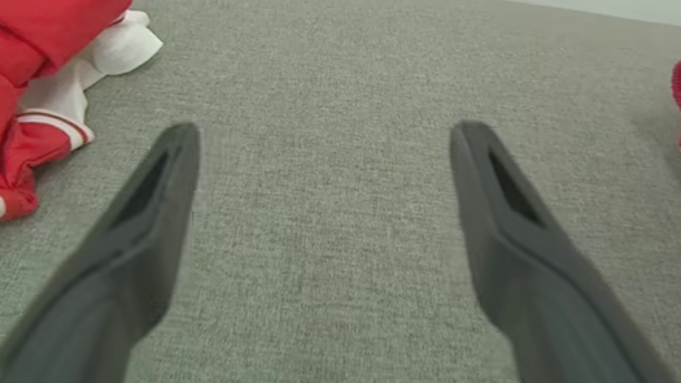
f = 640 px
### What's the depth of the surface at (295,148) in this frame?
264 millimetres

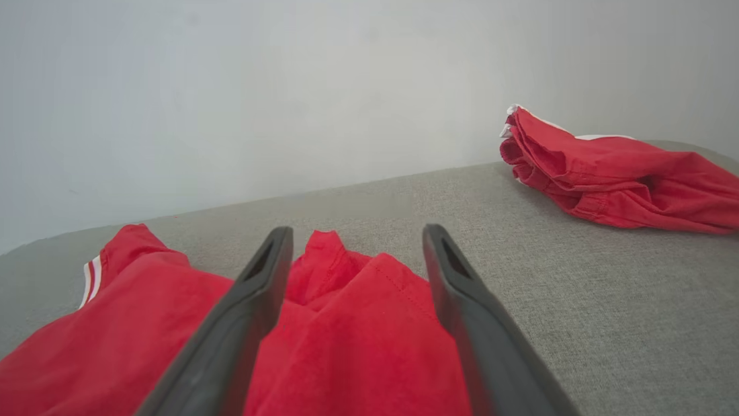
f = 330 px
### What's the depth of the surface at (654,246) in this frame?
222 millimetres

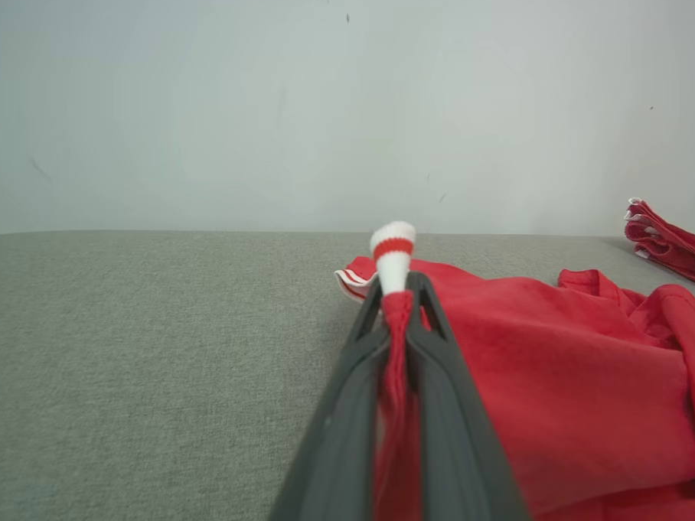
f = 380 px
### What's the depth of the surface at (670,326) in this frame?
243 millimetres

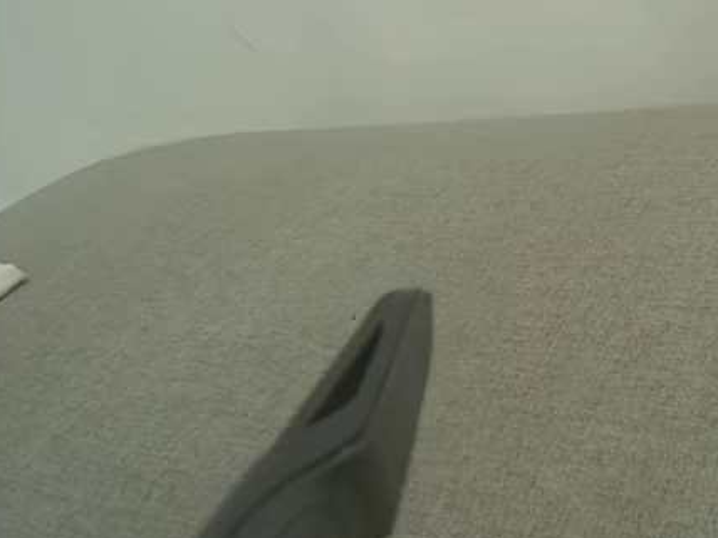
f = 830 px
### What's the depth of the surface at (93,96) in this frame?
846 millimetres

